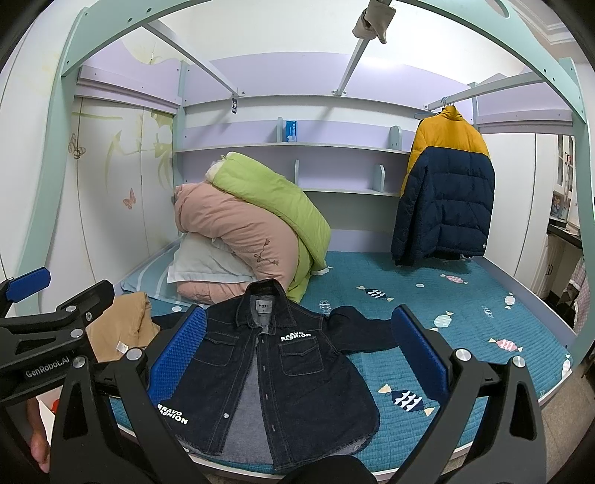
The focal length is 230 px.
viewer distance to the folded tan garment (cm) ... 45.2
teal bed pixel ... x=465, y=309
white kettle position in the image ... no white kettle in this image
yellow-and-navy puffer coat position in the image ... x=446, y=194
